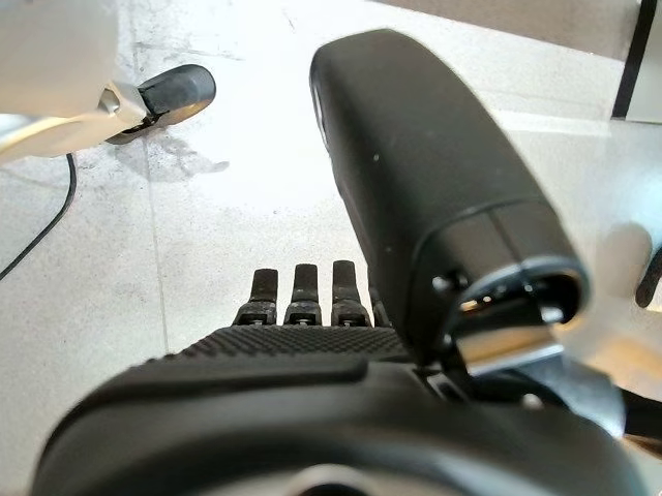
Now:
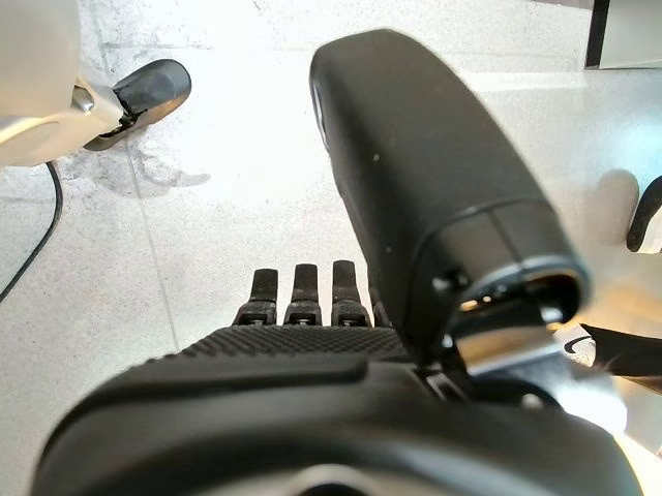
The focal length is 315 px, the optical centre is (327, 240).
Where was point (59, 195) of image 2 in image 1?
[73, 183]
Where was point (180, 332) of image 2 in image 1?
[171, 330]
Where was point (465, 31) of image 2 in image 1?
[494, 69]
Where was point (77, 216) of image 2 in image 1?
[87, 205]
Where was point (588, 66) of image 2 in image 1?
[614, 117]
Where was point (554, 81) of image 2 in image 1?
[578, 127]
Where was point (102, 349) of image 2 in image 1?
[93, 338]
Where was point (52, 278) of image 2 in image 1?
[54, 262]
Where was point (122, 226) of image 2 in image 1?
[129, 220]
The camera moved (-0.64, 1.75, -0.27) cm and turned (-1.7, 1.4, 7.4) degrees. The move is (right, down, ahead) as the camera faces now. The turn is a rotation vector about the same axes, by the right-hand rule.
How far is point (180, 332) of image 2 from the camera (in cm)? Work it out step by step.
Match in image 1: (171, 330)
Lens distortion: small
Corrected for the turn = (171, 330) rotated by (1.7, -1.4, -7.4) degrees = (175, 341)
Disparity in y = 341 − 332 = 9 px, too small to triangulate
Estimated depth ≈ 62.7 cm
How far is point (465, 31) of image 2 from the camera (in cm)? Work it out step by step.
Match in image 1: (494, 69)
Lens distortion: small
Corrected for the turn = (494, 69) rotated by (1.7, -1.4, -7.4) degrees = (463, 39)
Disparity in y = 39 − 31 = 8 px, too small to triangulate
Estimated depth ≈ 62.8 cm
